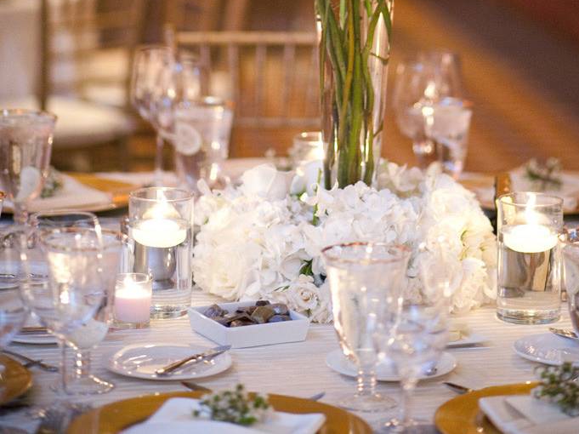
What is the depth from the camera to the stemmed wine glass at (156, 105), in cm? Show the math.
Edges: (170, 44), (160, 185)
True size across the view ≈ 26.5 cm
Size in the image = √((170 - 160)² + (185 - 44)²) = 141 px
Focal length ≈ 1810 px
Depth = focal length · true size / size in the image = 1810 · 26.5 / 141 = 340.2 cm
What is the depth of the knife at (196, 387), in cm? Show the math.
Edges: (180, 383), (211, 391)
True size across the view ≈ 3.7 cm
Size in the image = √((211 - 180)² + (391 - 383)²) = 32 px
Depth = focal length · true size / size in the image = 1810 · 3.7 / 32 = 209.3 cm
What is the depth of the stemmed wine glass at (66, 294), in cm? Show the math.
Edges: (64, 220), (68, 394)
True size across the view ≈ 20.3 cm
Size in the image = √((68 - 64)² + (394 - 220)²) = 174 px
Depth = focal length · true size / size in the image = 1810 · 20.3 / 174 = 211.2 cm
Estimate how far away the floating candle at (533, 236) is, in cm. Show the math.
Edges: (502, 238), (558, 238)
True size across the view ≈ 7.6 cm
Size in the image = 558 - 502 = 56 px
Depth = focal length · true size / size in the image = 1810 · 7.6 / 56 = 245.6 cm
